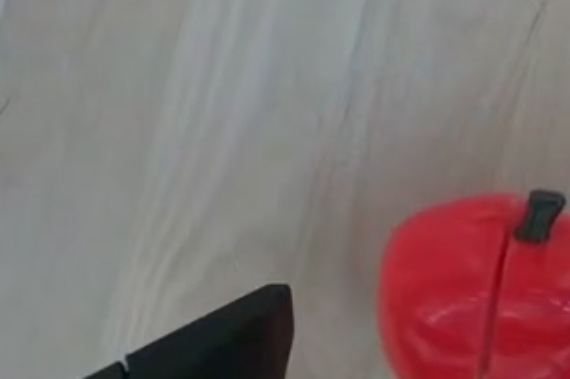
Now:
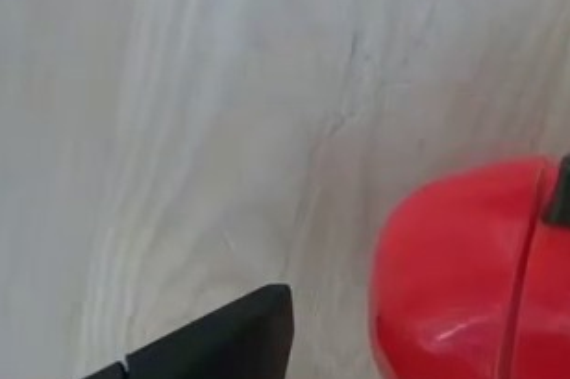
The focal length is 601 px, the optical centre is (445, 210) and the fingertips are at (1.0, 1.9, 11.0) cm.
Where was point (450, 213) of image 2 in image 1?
[441, 230]
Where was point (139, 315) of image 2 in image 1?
[155, 327]
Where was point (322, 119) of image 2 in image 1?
[321, 165]
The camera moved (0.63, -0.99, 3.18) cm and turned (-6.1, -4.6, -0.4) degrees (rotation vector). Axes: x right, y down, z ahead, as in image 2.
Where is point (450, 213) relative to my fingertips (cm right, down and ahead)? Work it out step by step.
Match in image 1: (441, 230)
Lens distortion: small
Without the rotation = (441, 230) rotated by (6.1, 4.6, 0.4) degrees = (490, 166)
Shift in y = 166 - 213 = -47 px
Pixels from centre = 166 - 210 = -44 px
Depth = (focal length * move down - pixels from centre * move ahead) / shift = (601 * (-0.99) - (-44) * 3.18) / (-47) = (-594.99 - (-139.92)) / (-47) = -455.07 / (-47) = 9.7 cm
Right of the camera = (x - centre x) * depth / focal length = (450 - 445) * 9.7 / 601 = 0.1 cm
Down from the camera = (y - centre y) * depth / focal length = (213 - 210) * 9.7 / 601 = 0.0 cm
Offset = (right, down, depth) - fingertips = (0.1, 0.0, 9.7) - (1.0, 1.9, 11.0) = (-0.9, -1.9, -1.3) cm
If I closed now, would that point be between the fingertips? no
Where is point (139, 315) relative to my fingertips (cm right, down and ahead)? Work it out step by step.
Match in image 1: (155, 327)
Lens distortion: small
Without the rotation = (155, 327) rotated by (6.1, 4.6, 0.4) degrees = (215, 257)
Shift in x = 215 - 139 = 76 px
Pixels from centre = 215 - 445 = -230 px
Depth = (focal length * move right - pixels from centre * move ahead) / shift = (601 * 0.63 - (-230) * 3.18) / 76 = (378.63 - (-731.4)) / 76 = 1110.03 / 76 = 14.6 cm
Right of the camera = (x - centre x) * depth / focal length = (139 - 445) * 14.6 / 601 = -7.4 cm
Down from the camera = (y - centre y) * depth / focal length = (315 - 210) * 14.6 / 601 = 2.6 cm
Offset = (right, down, depth) - fingertips = (-7.4, 2.6, 14.6) - (1.0, 1.9, 11.0) = (-8.4, 0.7, 3.6) cm
If I closed now, would that point be between the fingertips? no
